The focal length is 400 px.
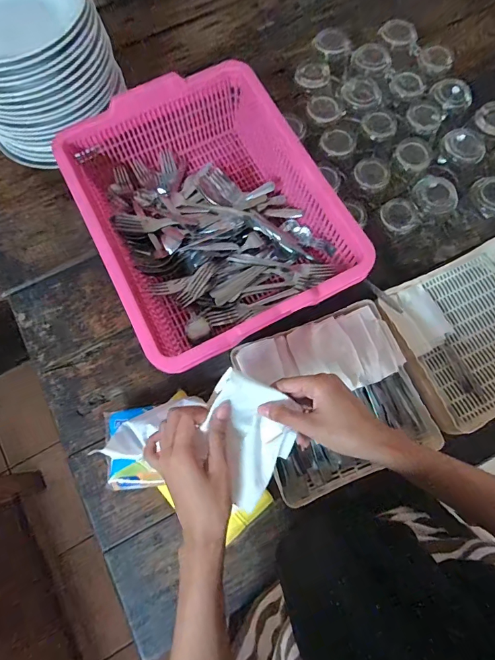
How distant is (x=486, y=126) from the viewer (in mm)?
580

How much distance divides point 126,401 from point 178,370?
0.154 meters

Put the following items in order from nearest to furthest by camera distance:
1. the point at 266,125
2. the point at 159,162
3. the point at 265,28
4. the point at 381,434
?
the point at 381,434, the point at 266,125, the point at 159,162, the point at 265,28

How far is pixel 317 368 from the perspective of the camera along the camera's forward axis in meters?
0.501

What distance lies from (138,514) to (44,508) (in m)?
0.819

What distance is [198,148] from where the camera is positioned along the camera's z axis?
643mm

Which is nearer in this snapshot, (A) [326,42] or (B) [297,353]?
(B) [297,353]

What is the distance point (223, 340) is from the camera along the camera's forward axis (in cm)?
46.9

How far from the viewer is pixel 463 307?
577 mm

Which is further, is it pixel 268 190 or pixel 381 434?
pixel 268 190

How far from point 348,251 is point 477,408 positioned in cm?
27.9

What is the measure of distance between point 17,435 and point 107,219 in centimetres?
102.7

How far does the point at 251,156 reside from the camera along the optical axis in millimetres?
654

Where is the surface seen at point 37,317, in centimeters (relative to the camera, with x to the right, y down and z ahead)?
(-32.6, -2.0, 61.5)

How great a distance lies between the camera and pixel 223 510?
342 millimetres

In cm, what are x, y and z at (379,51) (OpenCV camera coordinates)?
(20.8, -43.8, 62.6)

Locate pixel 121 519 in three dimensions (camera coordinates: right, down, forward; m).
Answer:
(-0.168, 0.252, 0.525)

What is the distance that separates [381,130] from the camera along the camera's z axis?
0.596m

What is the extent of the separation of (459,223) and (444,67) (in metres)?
0.241

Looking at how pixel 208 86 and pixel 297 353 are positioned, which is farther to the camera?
pixel 208 86

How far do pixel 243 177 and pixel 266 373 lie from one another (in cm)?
34.4

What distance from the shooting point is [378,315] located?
535 millimetres

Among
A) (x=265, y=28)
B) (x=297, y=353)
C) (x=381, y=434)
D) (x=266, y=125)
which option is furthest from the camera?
(x=265, y=28)
